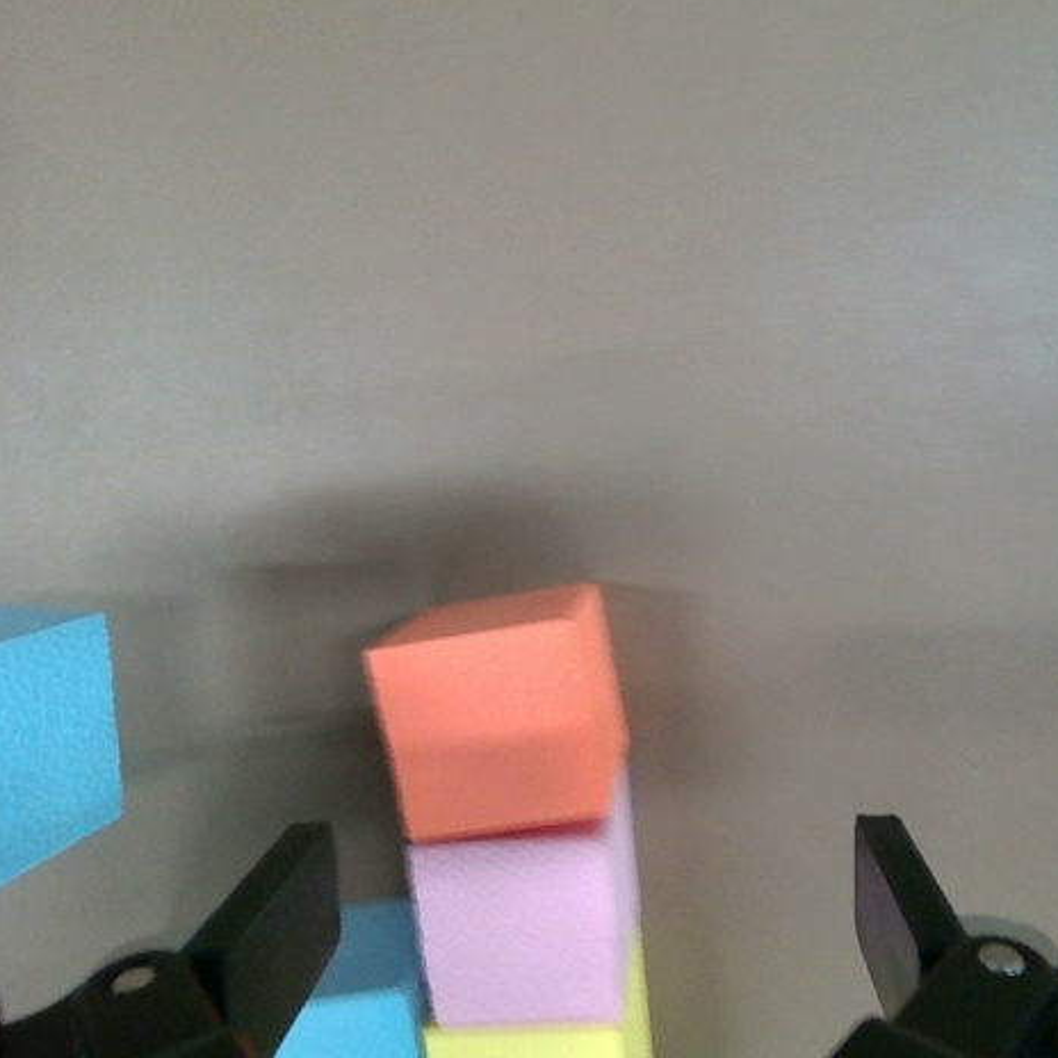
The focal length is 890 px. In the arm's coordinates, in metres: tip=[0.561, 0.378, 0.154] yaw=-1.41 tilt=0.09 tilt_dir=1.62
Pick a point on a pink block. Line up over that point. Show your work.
Pink block: at (525, 915)
Spot straight below the gripper: (657, 636)
Offset right in the image: about -0.035 m
Offset up in the image: about -0.068 m
Image right, in the arm's axes = (cos(yaw), sin(yaw)) = (cos(-1.41), sin(-1.41)) = (0.160, -0.987)
Image up, in the arm's axes = (-sin(yaw), cos(yaw)) = (0.987, 0.160)
Move = offset right * image right + offset up * image up = -0.035 * (0.160, -0.987) + (-0.068) * (0.987, 0.160) = (-0.073, 0.024) m
Target = tip + move = (0.561, 0.378) + (-0.073, 0.024) = (0.488, 0.402) m
Length of the move = sqrt((-0.073)^2 + 0.024^2) = 0.077 m
Lined up to begin with (within 0.02 m)? 0.077 >= 0.02, so no
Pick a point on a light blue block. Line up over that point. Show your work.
Light blue block: at (19, 726)
Spot straight below the gripper: (657, 636)
Offset right in the image: about -0.169 m
Offset up in the image: about -0.004 m
Image right, in the arm's axes = (cos(yaw), sin(yaw)) = (cos(-1.41), sin(-1.41)) = (0.160, -0.987)
Image up, in the arm's axes = (-sin(yaw), cos(yaw)) = (0.987, 0.160)
Move = offset right * image right + offset up * image up = -0.169 * (0.160, -0.987) + (-0.004) * (0.987, 0.160) = (-0.031, 0.166) m
Target = tip + move = (0.561, 0.378) + (-0.031, 0.166) = (0.530, 0.544) m
Length of the move = sqrt((-0.031)^2 + 0.166^2) = 0.169 m
Lined up to begin with (within 0.02 m)? 0.169 >= 0.02, so no
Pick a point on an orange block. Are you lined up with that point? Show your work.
Orange block: at (495, 692)
Spot straight below the gripper: (657, 636)
Offset right in the image: about -0.042 m
Offset up in the image: about 0.000 m
Image right, in the arm's axes = (cos(yaw), sin(yaw)) = (cos(-1.41), sin(-1.41)) = (0.160, -0.987)
Image up, in the arm's axes = (-sin(yaw), cos(yaw)) = (0.987, 0.160)
Move = offset right * image right + offset up * image up = -0.042 * (0.160, -0.987) + 0.000 * (0.987, 0.160) = (-0.007, 0.041) m
Target = tip + move = (0.561, 0.378) + (-0.007, 0.041) = (0.554, 0.419) m
Length of the move = sqrt((-0.007)^2 + 0.041^2) = 0.042 m
Lined up (within 0.02 m)? 0.042 >= 0.02, so no
